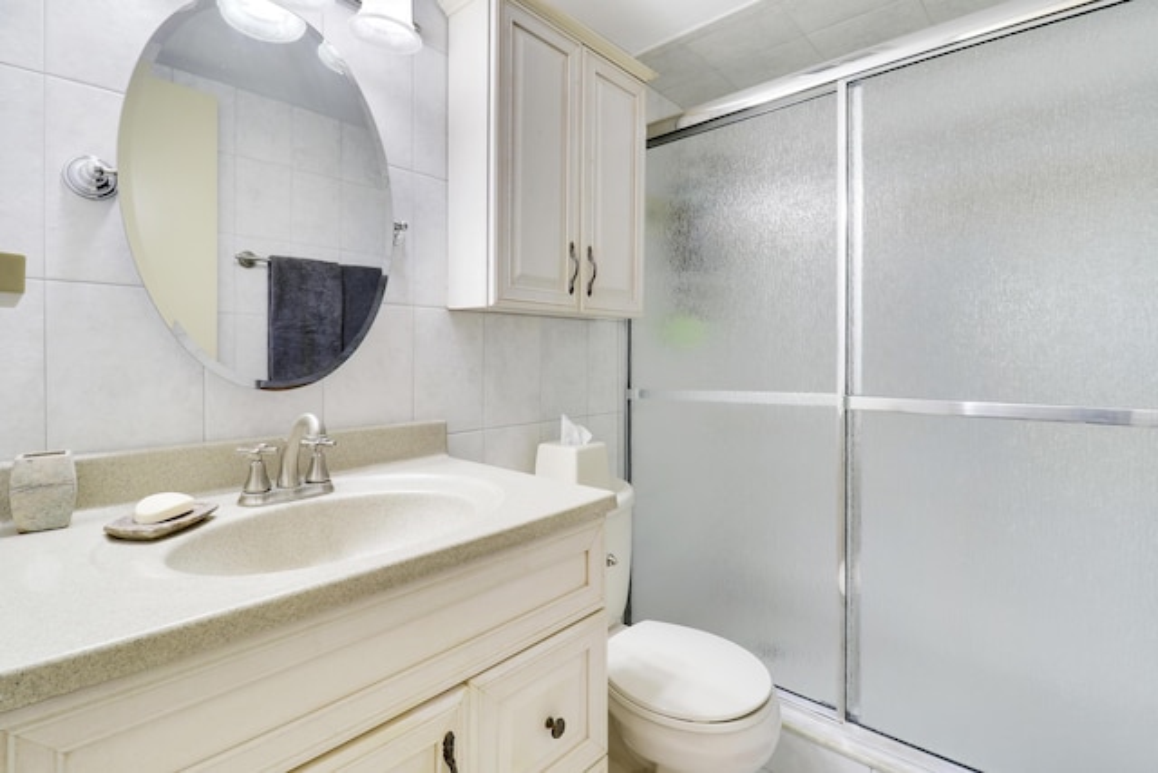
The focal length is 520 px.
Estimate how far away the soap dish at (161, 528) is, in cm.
71.2
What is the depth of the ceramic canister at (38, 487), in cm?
72.5
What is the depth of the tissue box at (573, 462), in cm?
147.9
